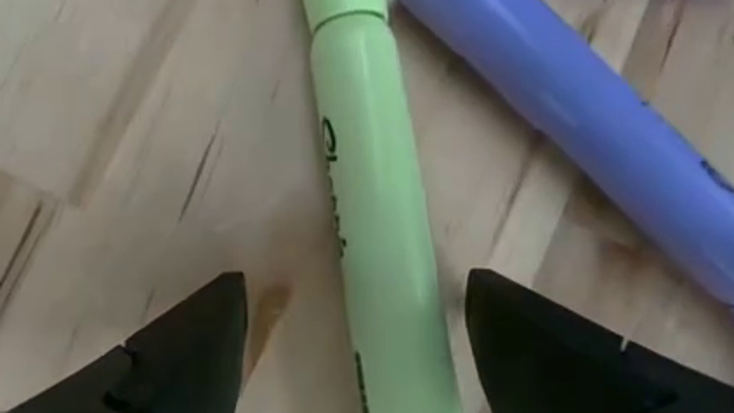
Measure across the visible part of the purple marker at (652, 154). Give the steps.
Real size ≈ 1.7 cm
Edge pixels: (611, 199), (675, 131)
Size in pixels = √((675 - 611)² + (199 - 131)²) = 93 px
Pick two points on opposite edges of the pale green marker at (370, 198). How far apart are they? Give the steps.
Real size ≈ 1.5 cm
Edge pixels: (336, 204), (422, 191)
Size in pixels = √((422 - 336)² + (204 - 191)²) = 87 px
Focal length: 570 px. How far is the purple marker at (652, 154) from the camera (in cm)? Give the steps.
Depth = focal length × real size / size in pixels = 570 × 1.7 / 93 = 10.4 cm
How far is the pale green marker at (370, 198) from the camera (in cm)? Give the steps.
Depth = focal length × real size / size in pixels = 570 × 1.5 / 87 = 9.8 cm
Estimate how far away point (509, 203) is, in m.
0.115
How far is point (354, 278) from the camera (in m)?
0.099
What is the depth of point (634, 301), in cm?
11.4
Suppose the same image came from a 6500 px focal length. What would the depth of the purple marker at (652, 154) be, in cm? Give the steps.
Depth = focal length × real size / size in pixels = 6500 × 1.7 / 93 = 118.8 cm
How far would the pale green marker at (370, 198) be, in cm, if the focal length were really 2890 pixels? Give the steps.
Depth = focal length × real size / size in pixels = 2890 × 1.5 / 87 = 49.8 cm
